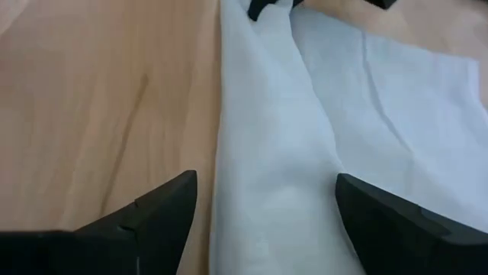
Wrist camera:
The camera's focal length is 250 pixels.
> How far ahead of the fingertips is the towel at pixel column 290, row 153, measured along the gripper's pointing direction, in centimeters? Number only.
1.2
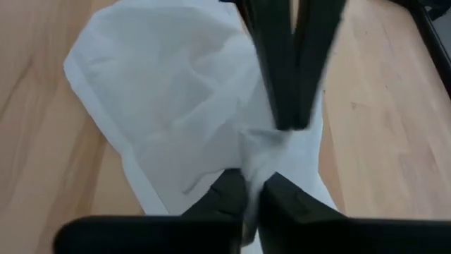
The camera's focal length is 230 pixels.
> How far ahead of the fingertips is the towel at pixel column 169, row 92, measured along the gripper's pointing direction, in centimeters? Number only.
11.1
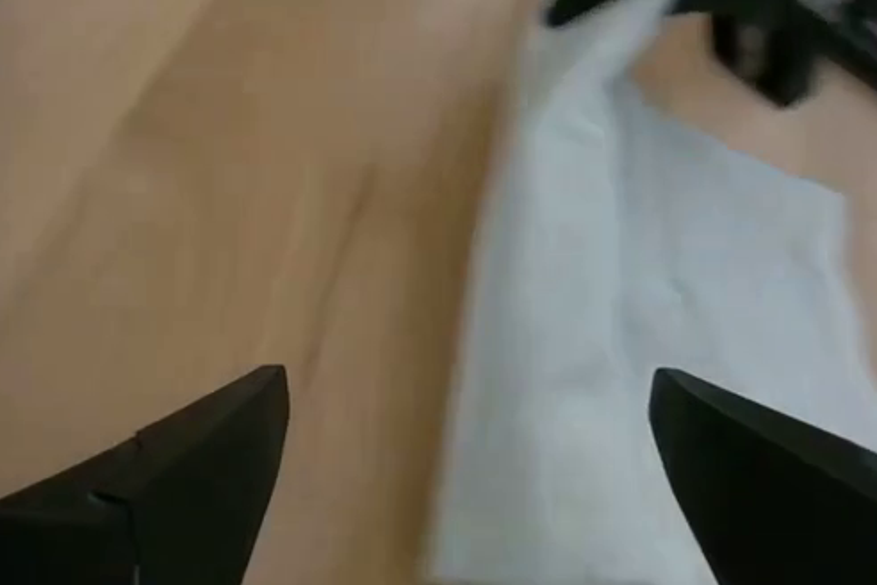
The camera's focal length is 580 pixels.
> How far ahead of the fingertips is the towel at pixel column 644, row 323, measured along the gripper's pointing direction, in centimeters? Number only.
9.8
